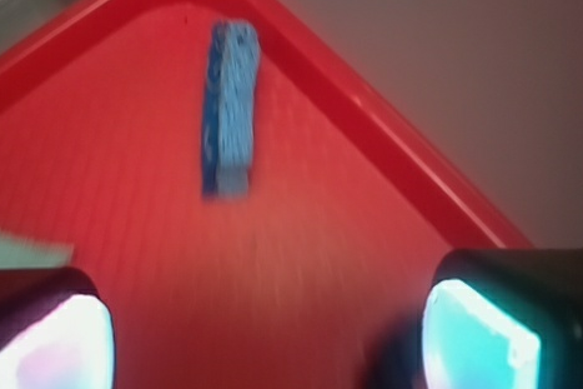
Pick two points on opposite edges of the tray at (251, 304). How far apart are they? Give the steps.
Physical span ≈ 25.7 cm
Edges: (16, 46), (359, 378)
Span in pixels = sqrt((359 - 16)^2 + (378 - 46)^2) = 477 px
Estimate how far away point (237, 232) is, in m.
0.211
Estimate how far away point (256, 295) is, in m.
0.200
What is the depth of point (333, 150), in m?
0.222
